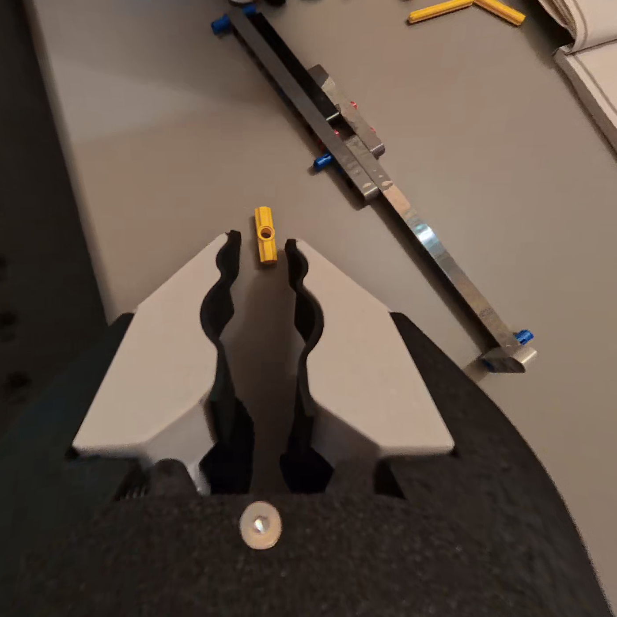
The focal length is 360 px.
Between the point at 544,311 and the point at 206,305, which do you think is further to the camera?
the point at 544,311

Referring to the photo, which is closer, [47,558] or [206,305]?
[47,558]

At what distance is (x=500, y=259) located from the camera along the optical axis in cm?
17.2

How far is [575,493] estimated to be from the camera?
0.530 ft

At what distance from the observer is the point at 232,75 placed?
0.161 metres

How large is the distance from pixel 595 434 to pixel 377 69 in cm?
19.2

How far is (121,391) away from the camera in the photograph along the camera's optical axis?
0.233 feet

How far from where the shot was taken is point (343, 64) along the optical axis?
0.174 meters

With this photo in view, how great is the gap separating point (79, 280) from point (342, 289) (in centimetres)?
10.0

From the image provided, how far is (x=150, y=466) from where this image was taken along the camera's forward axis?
0.063 meters

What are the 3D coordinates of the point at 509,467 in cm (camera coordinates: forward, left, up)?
(6.7, -3.3, -2.6)

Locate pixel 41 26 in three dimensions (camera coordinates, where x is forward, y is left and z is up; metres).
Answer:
(0.147, 0.129, 0.137)

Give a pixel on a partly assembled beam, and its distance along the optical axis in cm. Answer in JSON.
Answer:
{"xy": [357, 149], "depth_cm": 16.0}

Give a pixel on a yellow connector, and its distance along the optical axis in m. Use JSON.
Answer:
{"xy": [264, 234], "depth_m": 0.152}

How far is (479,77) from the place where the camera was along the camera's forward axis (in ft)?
0.611

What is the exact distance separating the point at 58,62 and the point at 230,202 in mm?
108

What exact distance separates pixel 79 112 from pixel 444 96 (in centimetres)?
17.7

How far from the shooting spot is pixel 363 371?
0.081m
